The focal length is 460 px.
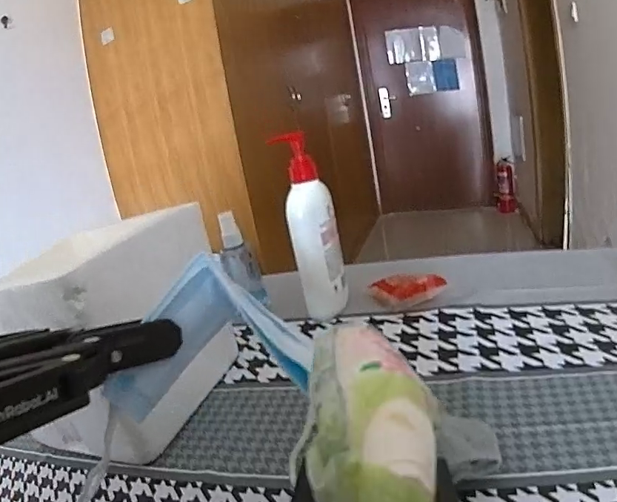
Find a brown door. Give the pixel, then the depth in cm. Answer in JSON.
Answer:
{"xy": [421, 96], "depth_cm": 368.2}

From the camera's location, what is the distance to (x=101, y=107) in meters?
1.644

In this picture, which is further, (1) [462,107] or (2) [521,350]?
(1) [462,107]

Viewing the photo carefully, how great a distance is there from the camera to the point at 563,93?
180.5cm

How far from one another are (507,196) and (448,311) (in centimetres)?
345.0

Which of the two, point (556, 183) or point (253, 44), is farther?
point (556, 183)

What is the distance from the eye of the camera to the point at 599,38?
1222 millimetres

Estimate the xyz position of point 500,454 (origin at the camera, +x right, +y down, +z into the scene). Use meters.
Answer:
(0.120, 0.125, 0.245)

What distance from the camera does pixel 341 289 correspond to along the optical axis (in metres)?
0.498

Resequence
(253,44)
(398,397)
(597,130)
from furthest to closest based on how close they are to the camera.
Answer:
(253,44) > (597,130) > (398,397)

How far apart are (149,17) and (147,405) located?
5.507ft

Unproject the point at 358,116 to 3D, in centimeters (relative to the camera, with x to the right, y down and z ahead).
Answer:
(37.3, -112.1, 361.8)

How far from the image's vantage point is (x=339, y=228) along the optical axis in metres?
2.764

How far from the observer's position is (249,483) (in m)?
0.274

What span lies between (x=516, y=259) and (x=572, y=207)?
1.677m

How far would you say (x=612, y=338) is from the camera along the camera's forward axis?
0.336 metres

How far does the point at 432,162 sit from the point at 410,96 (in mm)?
617

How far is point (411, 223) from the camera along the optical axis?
364.0 centimetres
